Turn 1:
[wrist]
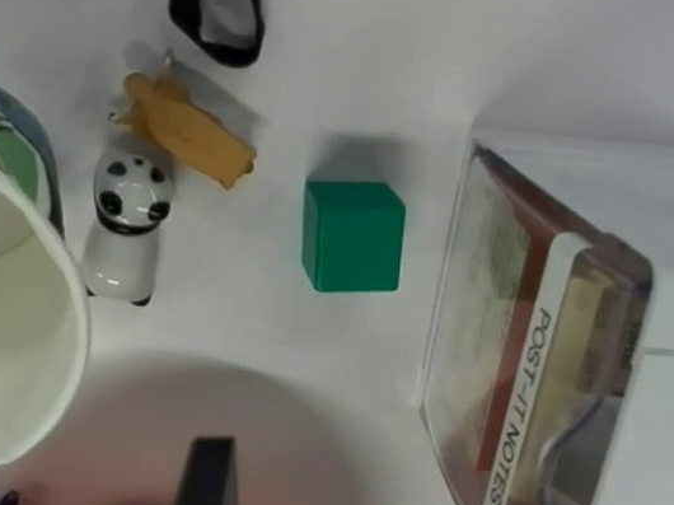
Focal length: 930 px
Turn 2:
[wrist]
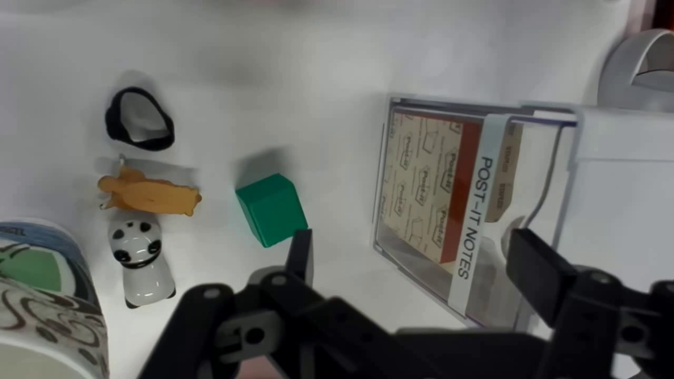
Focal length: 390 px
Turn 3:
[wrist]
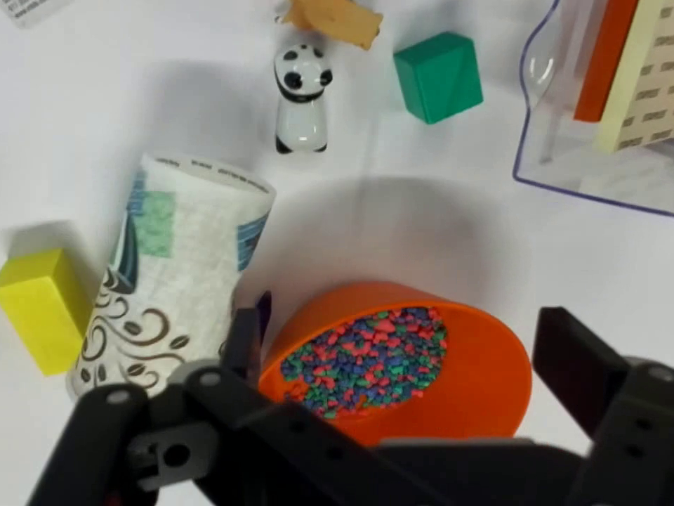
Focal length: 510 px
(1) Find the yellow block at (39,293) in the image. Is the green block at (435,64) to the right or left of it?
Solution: right
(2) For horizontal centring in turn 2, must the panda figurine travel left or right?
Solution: right
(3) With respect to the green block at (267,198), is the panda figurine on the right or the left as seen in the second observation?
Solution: left
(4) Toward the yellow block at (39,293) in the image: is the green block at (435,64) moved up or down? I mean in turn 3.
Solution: down
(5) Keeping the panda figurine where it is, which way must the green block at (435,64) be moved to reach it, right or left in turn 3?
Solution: left
